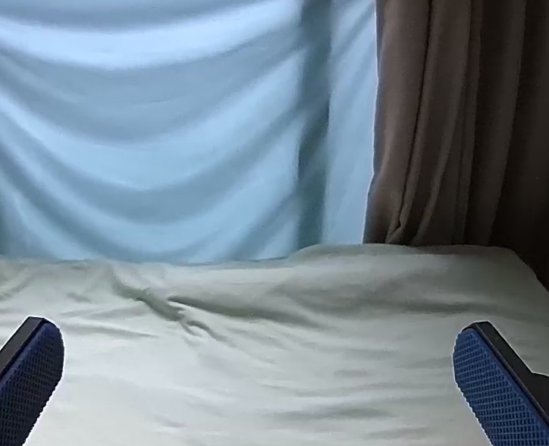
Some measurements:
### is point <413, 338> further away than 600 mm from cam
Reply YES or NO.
YES

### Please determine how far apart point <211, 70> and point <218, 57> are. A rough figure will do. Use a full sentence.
The straight-line distance between point <211, 70> and point <218, 57> is 33 mm.

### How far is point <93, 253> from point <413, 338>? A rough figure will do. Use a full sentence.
The direct distance between point <93, 253> and point <413, 338> works out to 845 mm.

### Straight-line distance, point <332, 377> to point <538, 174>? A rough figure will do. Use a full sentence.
The vector from point <332, 377> to point <538, 174> has a length of 675 mm.

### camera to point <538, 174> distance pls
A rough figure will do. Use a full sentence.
Point <538, 174> is at a depth of 965 mm.

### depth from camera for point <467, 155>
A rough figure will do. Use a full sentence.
The photo places point <467, 155> at a depth of 929 mm.

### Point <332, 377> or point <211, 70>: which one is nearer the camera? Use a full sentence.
Between point <332, 377> and point <211, 70>, the one that comes first in depth is point <332, 377>.

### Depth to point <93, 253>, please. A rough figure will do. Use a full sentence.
The camera is separated from point <93, 253> by 1196 mm.

